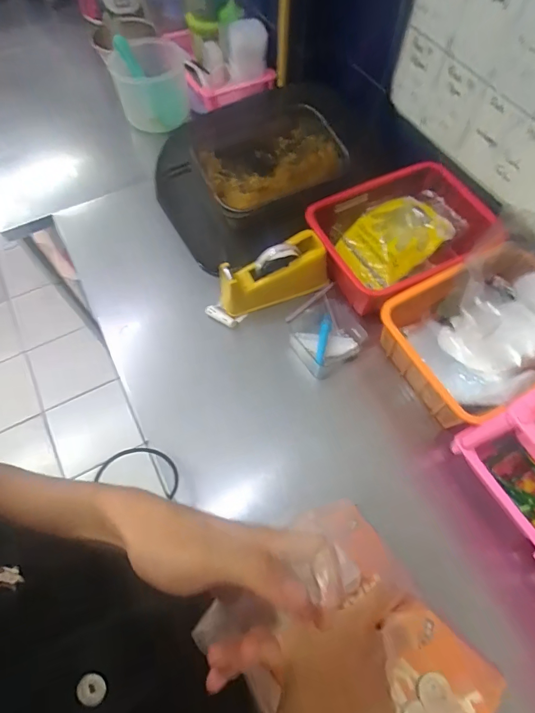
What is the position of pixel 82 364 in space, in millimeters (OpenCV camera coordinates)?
(-856, 38, 1819)

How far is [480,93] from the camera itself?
633mm

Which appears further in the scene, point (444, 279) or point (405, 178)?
point (405, 178)

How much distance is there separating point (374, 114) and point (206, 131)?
1.231 feet

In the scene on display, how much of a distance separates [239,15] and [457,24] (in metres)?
0.56

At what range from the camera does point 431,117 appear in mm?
740

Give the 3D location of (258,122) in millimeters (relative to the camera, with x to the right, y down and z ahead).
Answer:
(-21, -520, 872)

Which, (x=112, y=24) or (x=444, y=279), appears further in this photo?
(x=112, y=24)

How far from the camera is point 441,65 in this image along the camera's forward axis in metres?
0.67

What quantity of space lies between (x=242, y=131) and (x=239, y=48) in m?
0.30

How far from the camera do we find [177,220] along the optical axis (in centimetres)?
98.9

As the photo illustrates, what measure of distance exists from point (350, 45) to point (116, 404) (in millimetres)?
1456

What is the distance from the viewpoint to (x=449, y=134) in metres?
0.72

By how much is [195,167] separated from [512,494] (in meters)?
0.87

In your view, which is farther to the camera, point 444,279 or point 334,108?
point 334,108

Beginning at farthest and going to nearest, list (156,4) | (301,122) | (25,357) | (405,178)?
(25,357)
(156,4)
(301,122)
(405,178)

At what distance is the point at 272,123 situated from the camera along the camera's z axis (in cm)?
87.2

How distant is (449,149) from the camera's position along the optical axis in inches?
28.87

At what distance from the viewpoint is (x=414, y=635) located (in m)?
0.41

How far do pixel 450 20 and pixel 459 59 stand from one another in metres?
0.07

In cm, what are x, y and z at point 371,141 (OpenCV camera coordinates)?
(23.1, -47.9, 87.4)

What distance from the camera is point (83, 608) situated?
0.22 metres

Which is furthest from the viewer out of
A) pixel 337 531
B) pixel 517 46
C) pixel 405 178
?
pixel 405 178
